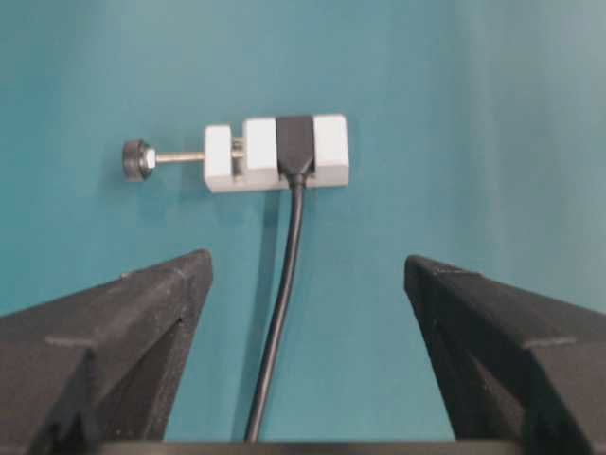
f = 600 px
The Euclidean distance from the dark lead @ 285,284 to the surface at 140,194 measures 8.7 cm.
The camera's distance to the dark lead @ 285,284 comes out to 25.7 cm.
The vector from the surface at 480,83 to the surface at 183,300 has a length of 22.7 cm.
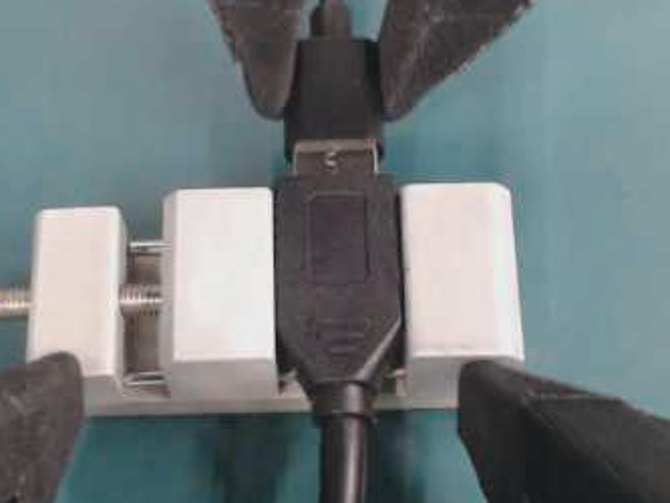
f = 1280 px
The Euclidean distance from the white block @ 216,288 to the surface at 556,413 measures 5.0 cm.
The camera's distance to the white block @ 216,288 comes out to 16.5 cm.
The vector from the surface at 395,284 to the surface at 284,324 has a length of 1.5 cm.
